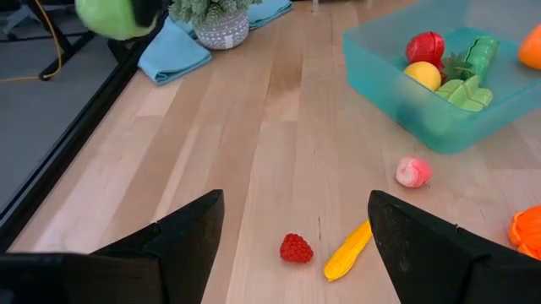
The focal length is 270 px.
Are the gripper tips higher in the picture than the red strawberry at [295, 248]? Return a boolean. true
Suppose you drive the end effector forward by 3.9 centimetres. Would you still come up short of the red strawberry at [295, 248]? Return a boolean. true
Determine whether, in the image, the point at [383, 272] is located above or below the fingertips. below
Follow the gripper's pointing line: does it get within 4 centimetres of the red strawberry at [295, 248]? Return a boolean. false
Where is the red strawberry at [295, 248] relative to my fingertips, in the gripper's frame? 0.8 centimetres to the right, 9.1 centimetres down and 8.5 centimetres forward
